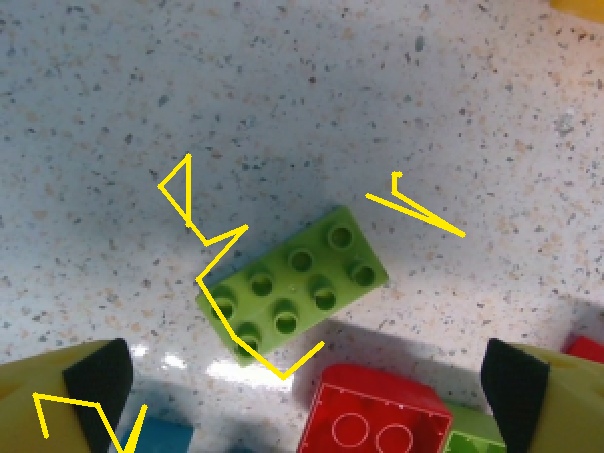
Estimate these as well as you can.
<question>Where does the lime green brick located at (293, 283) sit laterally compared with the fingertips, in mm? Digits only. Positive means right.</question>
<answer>-5</answer>
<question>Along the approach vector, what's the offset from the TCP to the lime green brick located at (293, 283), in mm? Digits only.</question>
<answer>40</answer>
